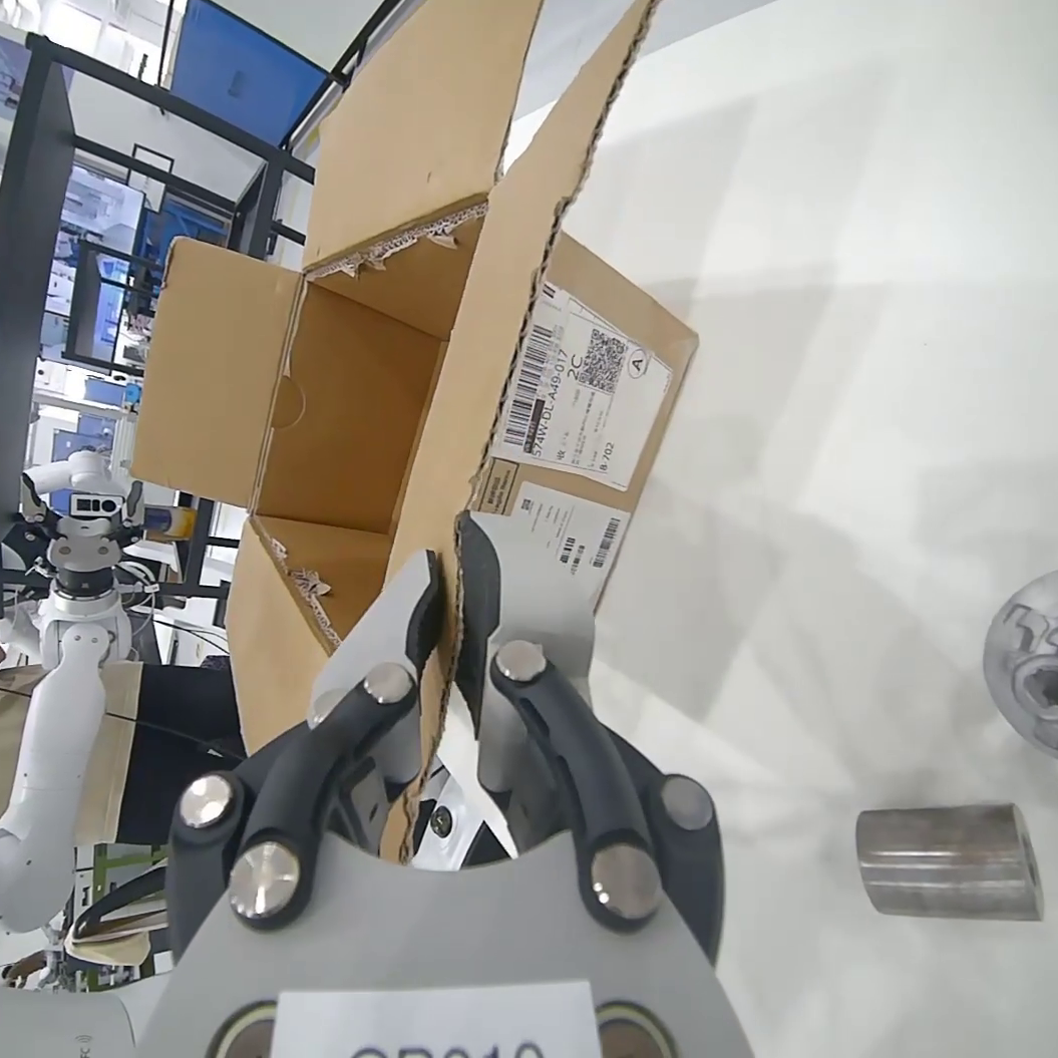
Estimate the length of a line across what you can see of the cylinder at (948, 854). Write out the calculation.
Actual span ~ 3.7 cm
Opposite edges: (946, 806), (951, 919)
Span in the image = sqrt((951 - 946)**2 + (919 - 806)**2) = 113 px
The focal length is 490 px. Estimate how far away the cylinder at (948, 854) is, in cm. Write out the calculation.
Depth = focal length * actual span / span in the image = 490 * 3.7 / 113 = 16.0 cm
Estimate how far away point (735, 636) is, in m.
0.254
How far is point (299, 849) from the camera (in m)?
0.058
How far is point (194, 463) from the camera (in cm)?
44.7
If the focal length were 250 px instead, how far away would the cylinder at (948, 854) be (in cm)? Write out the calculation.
Depth = focal length * actual span / span in the image = 250 * 3.7 / 113 = 8.2 cm
